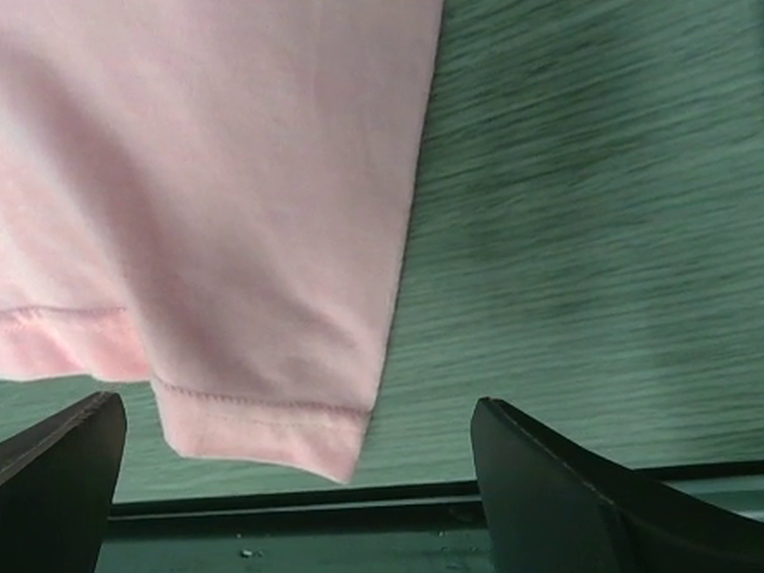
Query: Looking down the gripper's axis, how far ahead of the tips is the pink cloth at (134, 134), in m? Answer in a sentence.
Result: The remaining forward travel before the fingers are even with the pink cloth at (134, 134) is 0.070 metres.
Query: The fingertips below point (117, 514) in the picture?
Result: No.
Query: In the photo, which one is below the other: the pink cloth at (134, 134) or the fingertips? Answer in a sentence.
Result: The fingertips appear below the pink cloth at (134, 134) in the photo.
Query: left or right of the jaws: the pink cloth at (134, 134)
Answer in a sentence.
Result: To bring the tool in line with the pink cloth at (134, 134), nudge it left.
